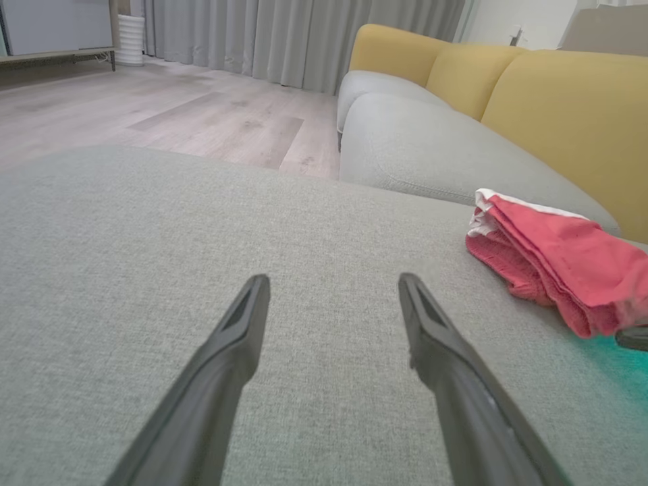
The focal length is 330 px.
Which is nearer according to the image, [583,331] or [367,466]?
[367,466]

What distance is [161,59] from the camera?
11.019 ft

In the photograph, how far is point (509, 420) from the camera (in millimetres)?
58

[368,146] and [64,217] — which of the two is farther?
[368,146]

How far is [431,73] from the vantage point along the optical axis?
2.513m

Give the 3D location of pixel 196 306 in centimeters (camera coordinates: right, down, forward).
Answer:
(-7.7, 3.8, 20.0)

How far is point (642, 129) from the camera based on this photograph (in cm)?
71.1

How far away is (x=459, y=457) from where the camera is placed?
63 millimetres

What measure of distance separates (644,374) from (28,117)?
202.8cm

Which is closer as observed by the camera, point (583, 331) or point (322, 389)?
point (322, 389)

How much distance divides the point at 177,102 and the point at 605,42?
216.9 cm

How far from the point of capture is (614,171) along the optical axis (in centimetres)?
76.0

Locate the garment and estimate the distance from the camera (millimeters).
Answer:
[577,261], 234 millimeters

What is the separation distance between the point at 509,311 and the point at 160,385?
23.6 centimetres

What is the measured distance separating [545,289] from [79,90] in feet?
7.985

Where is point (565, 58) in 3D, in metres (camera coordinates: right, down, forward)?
(0.815, -0.624, 1.087)

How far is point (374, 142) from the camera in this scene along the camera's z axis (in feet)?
2.647

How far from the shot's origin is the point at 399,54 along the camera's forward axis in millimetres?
2527
